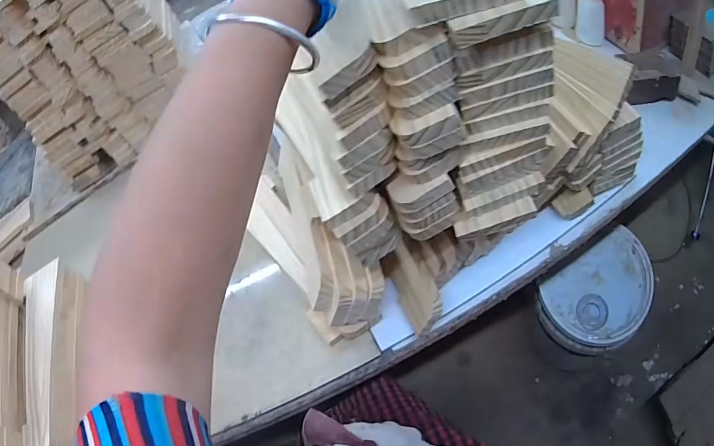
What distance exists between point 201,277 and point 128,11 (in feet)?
2.293

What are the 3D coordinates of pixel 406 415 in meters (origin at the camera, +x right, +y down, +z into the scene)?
(0.078, 0.252, 0.545)

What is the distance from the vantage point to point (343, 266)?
18.73 inches

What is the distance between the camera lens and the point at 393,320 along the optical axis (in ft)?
1.679

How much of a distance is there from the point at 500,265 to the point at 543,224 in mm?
82

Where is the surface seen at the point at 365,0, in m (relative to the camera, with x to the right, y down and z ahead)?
(0.016, -0.175, 0.316)

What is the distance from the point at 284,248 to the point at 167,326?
1.249 feet

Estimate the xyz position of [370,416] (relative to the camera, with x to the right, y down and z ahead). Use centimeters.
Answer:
(3.0, 26.1, 56.2)

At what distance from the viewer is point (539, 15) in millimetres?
248

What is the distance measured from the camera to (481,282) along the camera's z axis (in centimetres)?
51.4

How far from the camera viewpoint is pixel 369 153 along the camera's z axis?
0.346 m

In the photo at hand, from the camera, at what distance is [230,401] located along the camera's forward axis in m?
0.499

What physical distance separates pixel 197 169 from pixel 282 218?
40.9 centimetres

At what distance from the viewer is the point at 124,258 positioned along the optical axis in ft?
0.590

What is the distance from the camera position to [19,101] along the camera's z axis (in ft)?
2.076

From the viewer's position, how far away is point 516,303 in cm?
116.5
